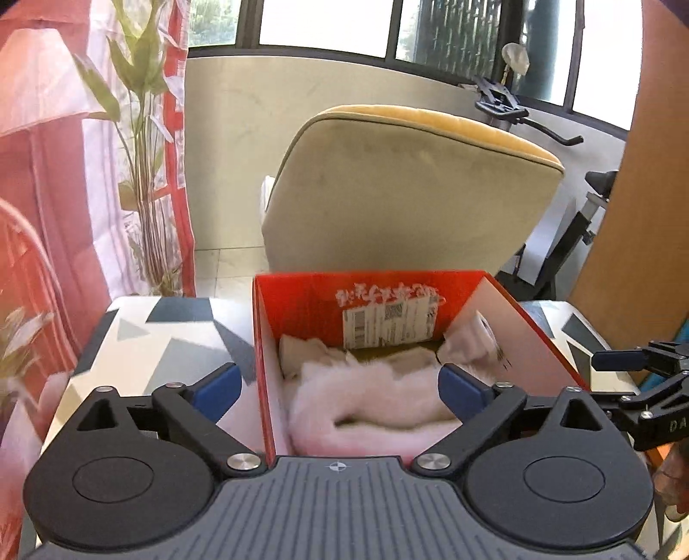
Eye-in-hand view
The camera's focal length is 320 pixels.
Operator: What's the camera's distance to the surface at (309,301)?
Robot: Roughly 365 mm
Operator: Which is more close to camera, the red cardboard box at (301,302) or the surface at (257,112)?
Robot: The red cardboard box at (301,302)
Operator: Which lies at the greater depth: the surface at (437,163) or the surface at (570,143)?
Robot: The surface at (570,143)
